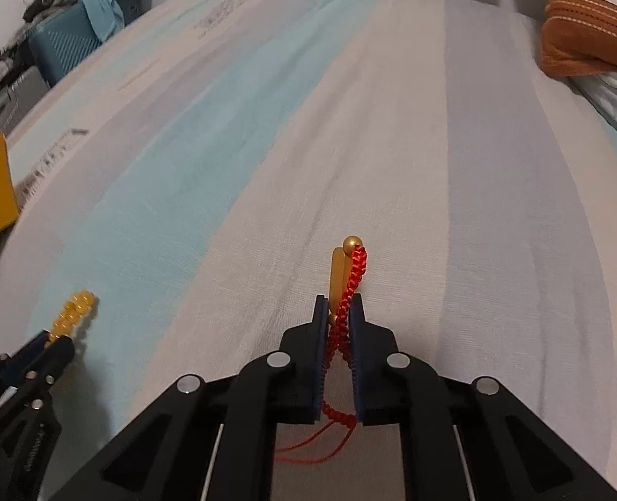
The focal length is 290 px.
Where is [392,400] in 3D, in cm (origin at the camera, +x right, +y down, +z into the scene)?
(2.0, 3.7, 6.2)

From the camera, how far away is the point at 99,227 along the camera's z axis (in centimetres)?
20.1

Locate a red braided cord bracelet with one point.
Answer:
[350, 289]

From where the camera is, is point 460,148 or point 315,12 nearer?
point 460,148

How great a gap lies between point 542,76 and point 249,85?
1.572 ft

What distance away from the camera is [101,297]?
0.544 feet

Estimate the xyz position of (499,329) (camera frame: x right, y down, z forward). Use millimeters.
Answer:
(106, 47, 133)

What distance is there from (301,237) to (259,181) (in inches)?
2.42

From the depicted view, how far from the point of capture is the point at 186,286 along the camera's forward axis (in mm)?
167

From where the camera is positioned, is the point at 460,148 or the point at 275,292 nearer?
the point at 275,292

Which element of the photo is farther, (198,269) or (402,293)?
(198,269)

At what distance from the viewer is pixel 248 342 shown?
146 millimetres

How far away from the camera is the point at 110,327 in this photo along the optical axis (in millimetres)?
154

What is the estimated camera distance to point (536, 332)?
0.127 m

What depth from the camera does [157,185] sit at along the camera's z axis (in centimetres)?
21.9

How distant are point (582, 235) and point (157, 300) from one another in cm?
32.0

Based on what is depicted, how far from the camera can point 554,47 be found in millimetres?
255

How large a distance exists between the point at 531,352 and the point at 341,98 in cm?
27.5
